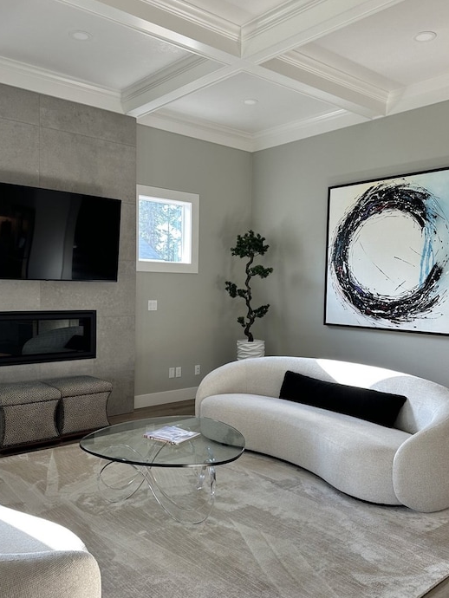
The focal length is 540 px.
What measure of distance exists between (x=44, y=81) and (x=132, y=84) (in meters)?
0.73

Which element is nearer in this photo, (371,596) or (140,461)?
(371,596)

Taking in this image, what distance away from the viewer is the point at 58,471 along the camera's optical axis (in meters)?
3.56

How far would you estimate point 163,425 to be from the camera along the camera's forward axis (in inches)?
134

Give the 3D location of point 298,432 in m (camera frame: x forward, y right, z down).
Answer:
(3.68, 0.51, 0.92)

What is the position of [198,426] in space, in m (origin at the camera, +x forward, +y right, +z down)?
(3.36, -0.16, 0.81)

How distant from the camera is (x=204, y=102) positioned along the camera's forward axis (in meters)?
5.15

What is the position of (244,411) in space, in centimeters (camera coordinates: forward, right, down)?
(406, 15, 86)

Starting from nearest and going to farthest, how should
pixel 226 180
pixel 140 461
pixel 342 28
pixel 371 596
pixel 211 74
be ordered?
1. pixel 371 596
2. pixel 140 461
3. pixel 342 28
4. pixel 211 74
5. pixel 226 180

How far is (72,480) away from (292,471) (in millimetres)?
1477

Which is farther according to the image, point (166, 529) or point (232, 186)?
point (232, 186)

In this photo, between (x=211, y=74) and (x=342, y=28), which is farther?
(x=211, y=74)

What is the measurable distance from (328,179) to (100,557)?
415 centimetres

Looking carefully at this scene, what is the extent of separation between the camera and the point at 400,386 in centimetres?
372

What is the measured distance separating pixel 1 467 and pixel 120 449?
1.22 meters

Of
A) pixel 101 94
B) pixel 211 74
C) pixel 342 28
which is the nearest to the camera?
pixel 342 28

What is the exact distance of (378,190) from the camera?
4.93 meters

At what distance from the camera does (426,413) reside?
3414 mm

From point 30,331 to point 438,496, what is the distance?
3377mm

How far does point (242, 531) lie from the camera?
9.05 feet

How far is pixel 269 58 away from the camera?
3739mm

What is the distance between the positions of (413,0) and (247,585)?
3372mm

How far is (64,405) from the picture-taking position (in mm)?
4296
